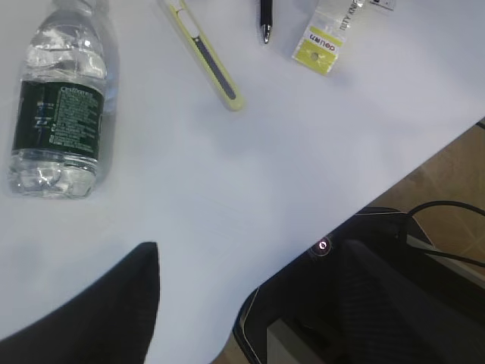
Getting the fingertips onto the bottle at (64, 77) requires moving 0.136 metres left, 0.036 metres up and 0.183 metres forward.
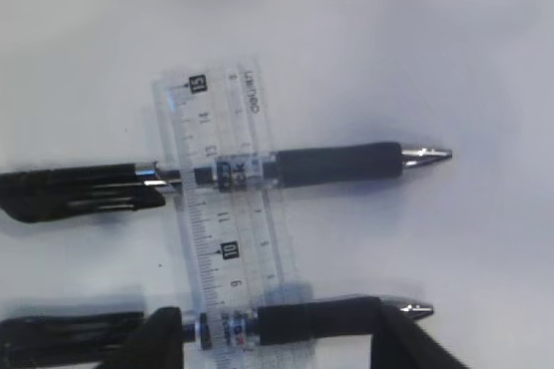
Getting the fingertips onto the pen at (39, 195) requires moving 0.072 metres left, 0.024 metres up and 0.039 metres forward.
